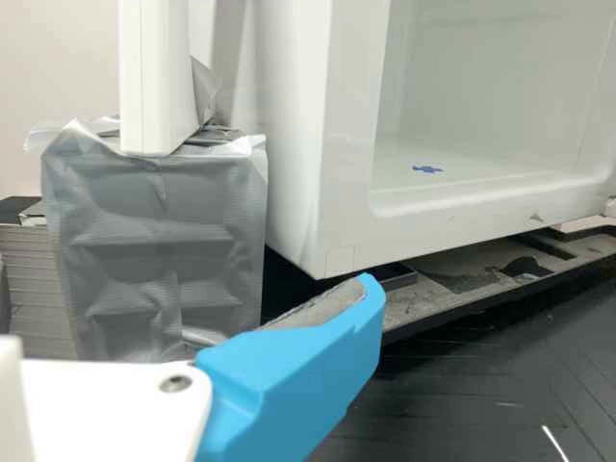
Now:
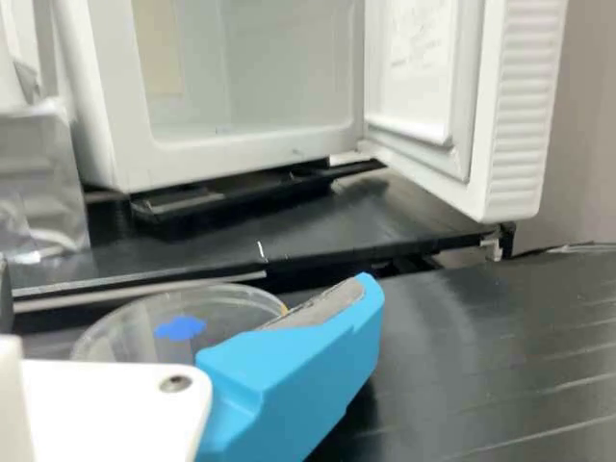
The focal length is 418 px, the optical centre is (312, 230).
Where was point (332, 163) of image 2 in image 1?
[568, 228]
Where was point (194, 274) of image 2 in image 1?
out of view
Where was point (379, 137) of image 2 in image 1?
out of view
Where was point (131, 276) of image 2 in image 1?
out of view
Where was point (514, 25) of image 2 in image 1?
out of view
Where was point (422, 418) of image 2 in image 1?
out of view
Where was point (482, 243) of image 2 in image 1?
out of view
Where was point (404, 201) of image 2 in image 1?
out of view
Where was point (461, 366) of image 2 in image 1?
out of view
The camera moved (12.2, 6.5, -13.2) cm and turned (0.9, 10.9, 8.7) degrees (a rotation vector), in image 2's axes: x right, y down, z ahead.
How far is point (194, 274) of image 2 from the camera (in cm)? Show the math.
Match in image 1: out of view, so can't triangulate
Depth by eye ≈ 29.6 cm
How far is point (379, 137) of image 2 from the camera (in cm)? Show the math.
Match in image 1: out of view, so can't triangulate
Depth by eye ≈ 49.0 cm
